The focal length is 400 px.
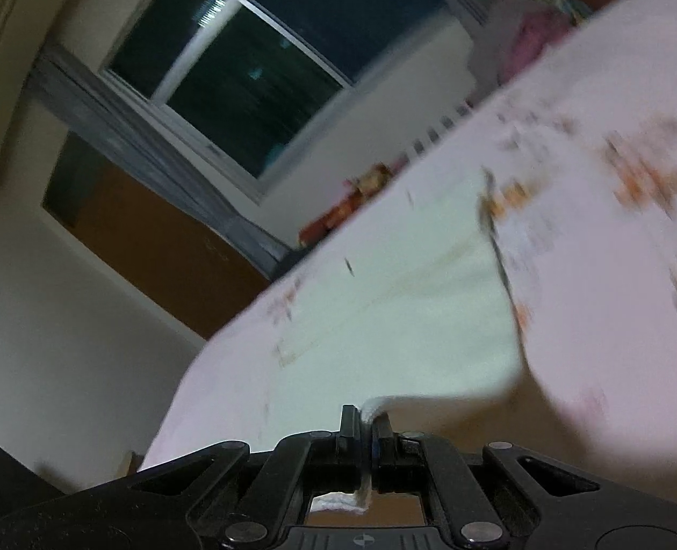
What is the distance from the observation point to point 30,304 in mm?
2102

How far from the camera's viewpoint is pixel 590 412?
198mm

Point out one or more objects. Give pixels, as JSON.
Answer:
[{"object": "dark window", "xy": [257, 76]}]

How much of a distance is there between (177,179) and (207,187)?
19.4 centimetres

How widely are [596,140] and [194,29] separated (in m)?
2.330

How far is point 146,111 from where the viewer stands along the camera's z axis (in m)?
2.177

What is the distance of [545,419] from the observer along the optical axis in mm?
222

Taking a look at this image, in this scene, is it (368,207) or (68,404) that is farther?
(68,404)

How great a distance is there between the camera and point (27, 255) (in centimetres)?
222.6

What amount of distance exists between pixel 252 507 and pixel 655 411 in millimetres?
219

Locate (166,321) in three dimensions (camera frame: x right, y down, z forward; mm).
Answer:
(-1284, 321, 2766)

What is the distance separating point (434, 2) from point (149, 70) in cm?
170.0

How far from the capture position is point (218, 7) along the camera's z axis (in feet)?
6.072

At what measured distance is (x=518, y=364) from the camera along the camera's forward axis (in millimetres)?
271

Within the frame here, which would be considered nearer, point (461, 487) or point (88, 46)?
point (461, 487)

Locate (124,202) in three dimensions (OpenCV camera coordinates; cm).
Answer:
(-141.3, -50.8, 235.6)

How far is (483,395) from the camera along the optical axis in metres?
0.279

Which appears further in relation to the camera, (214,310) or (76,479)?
(214,310)
